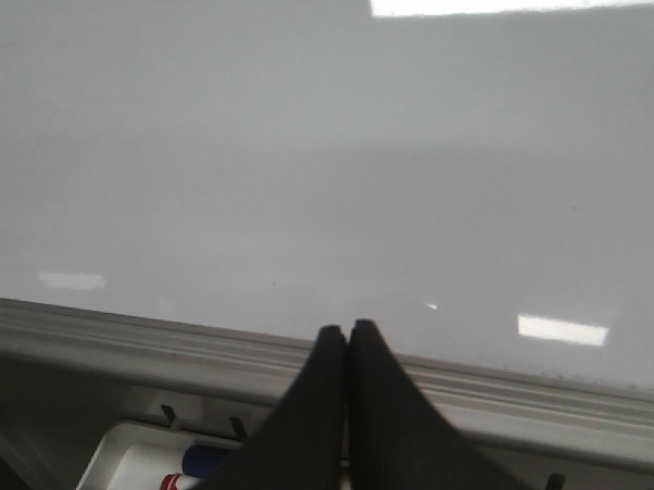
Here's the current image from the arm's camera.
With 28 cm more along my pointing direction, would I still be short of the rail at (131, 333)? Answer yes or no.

No

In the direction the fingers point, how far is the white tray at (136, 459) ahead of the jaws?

Around 12.5 cm

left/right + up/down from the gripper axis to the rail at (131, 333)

10.7 cm to the left, 7.4 cm down

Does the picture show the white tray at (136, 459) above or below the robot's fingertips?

Below

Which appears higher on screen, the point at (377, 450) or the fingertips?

The fingertips

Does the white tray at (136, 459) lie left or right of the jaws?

Left

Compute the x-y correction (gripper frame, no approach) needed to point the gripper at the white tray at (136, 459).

11.3 cm to the left, 14.9 cm down

